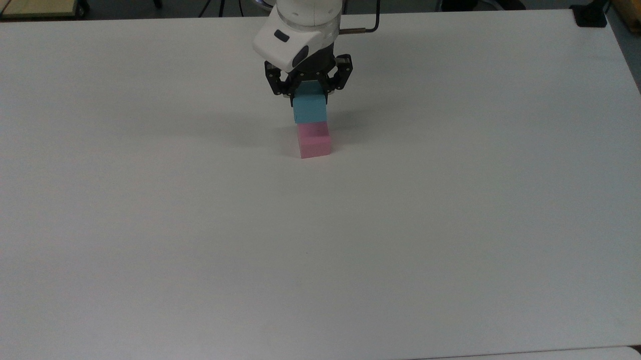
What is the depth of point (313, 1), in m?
0.541
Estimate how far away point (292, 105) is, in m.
0.784
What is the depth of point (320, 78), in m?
0.715
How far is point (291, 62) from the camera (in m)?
0.583
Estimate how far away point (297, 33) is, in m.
0.580
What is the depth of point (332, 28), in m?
0.596
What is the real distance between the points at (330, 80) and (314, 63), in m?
0.105
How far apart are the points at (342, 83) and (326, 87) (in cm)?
2.7
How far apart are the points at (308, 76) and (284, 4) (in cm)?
16.5
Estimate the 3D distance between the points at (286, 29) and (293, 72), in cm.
11.2
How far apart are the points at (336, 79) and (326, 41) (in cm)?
14.4
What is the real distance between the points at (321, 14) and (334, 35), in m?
0.057
